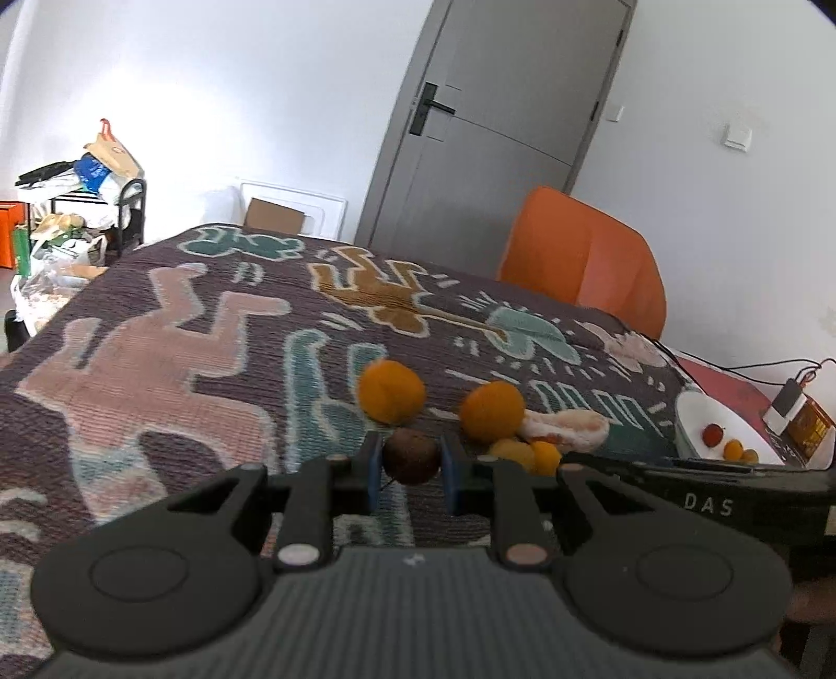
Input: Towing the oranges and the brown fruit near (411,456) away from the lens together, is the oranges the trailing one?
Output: no
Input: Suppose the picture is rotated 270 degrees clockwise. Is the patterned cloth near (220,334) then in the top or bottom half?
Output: bottom
